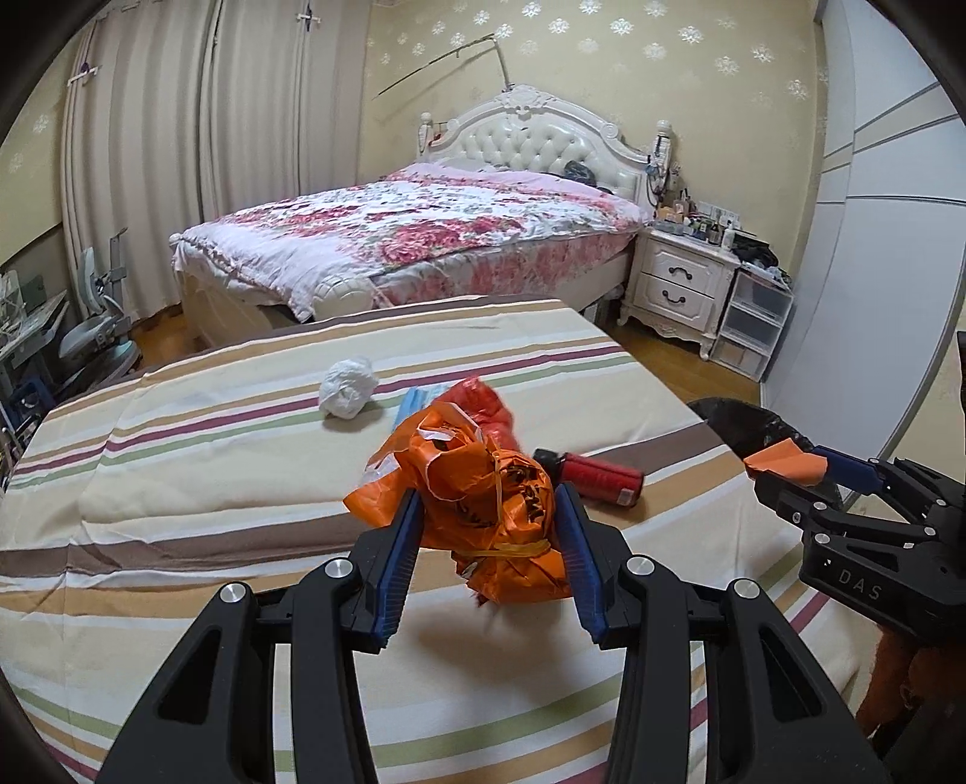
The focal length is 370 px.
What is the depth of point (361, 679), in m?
0.129
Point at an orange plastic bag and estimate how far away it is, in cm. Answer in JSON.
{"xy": [488, 499], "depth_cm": 11.0}
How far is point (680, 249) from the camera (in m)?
1.488
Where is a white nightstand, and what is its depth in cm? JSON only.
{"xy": [679, 284], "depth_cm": 157.2}
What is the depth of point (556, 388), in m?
0.306
